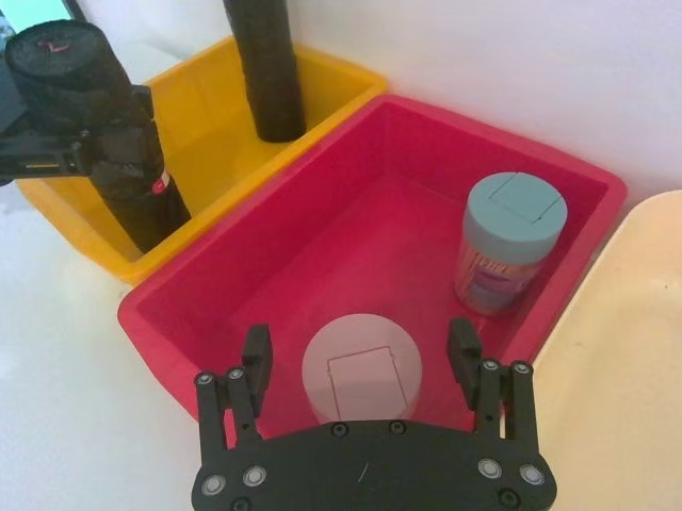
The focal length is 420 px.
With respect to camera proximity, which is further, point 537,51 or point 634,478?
point 537,51

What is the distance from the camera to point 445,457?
0.337 ft

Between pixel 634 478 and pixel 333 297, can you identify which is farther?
pixel 333 297

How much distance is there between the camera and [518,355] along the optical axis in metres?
0.179

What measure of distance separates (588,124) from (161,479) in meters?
0.323

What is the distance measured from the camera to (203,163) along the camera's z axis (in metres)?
0.382

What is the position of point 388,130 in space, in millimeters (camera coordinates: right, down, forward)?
(35, -96, 321)

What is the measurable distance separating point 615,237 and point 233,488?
201mm

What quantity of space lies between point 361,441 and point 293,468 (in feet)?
0.061

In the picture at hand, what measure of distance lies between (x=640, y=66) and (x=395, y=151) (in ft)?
0.531

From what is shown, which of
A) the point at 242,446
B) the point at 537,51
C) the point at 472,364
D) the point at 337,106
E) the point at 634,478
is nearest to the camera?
the point at 242,446

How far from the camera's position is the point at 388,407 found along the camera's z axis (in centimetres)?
16.1

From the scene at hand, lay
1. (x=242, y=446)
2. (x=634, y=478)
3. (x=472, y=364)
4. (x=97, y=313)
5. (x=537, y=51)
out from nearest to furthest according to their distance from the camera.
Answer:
1. (x=242, y=446)
2. (x=472, y=364)
3. (x=634, y=478)
4. (x=537, y=51)
5. (x=97, y=313)

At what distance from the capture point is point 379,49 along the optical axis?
31.7cm

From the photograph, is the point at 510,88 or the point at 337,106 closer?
the point at 510,88

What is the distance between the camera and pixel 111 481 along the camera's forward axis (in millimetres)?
236

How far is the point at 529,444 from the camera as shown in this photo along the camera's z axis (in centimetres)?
12.1

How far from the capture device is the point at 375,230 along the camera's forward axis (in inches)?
12.45

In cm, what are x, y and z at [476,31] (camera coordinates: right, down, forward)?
(8.3, -14.0, 25.8)

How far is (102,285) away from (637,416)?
35.7 centimetres

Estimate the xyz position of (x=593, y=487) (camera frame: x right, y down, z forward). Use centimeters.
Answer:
(12.8, 11.8, 21.1)

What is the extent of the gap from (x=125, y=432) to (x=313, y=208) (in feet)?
0.606

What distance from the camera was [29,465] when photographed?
0.247m
